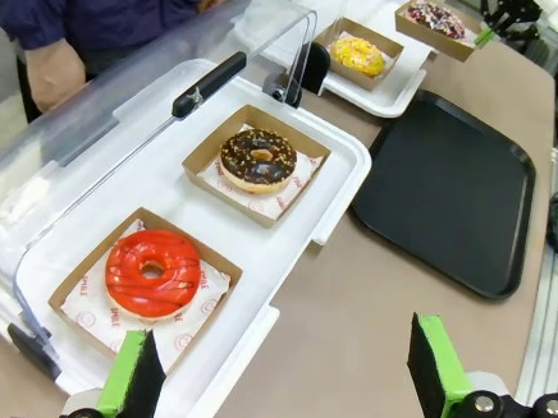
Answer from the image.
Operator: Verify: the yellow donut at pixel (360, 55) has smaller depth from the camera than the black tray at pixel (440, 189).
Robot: No
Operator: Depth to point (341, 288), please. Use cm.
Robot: About 50.7 cm from the camera.
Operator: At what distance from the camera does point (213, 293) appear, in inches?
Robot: Somewhere near 18.1 in.
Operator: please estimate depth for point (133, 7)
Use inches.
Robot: It's 24.0 in away.
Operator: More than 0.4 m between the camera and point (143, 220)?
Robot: Yes
